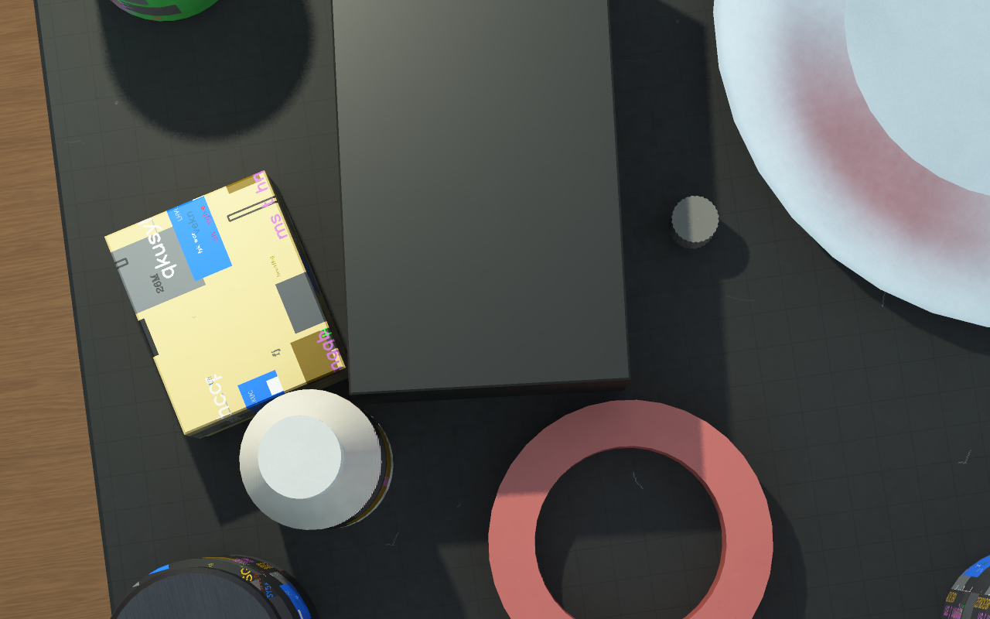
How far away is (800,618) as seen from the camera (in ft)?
3.182

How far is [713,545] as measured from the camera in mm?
973

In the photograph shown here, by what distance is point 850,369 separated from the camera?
97.8 centimetres

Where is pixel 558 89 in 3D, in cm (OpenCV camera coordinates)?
(2.4, -8.4, 91.4)

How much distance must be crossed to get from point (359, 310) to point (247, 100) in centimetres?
13.2

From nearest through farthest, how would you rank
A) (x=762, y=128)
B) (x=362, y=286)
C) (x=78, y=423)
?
1. (x=362, y=286)
2. (x=762, y=128)
3. (x=78, y=423)

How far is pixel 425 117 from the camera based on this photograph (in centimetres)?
91.4

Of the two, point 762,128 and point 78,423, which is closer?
point 762,128

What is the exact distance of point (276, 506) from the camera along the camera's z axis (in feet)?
2.911

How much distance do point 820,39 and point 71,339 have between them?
0.912 meters

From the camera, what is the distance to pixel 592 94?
2.996ft

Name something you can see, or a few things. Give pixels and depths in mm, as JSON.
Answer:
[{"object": "cap", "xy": [693, 222], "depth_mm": 962}]

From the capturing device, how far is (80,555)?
1754 mm

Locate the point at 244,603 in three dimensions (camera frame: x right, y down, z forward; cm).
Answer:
(-9.0, 10.5, 86.0)

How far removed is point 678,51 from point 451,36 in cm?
11.9

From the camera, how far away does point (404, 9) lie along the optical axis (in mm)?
918

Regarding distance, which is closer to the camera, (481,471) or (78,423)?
(481,471)

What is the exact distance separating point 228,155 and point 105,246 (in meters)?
0.063
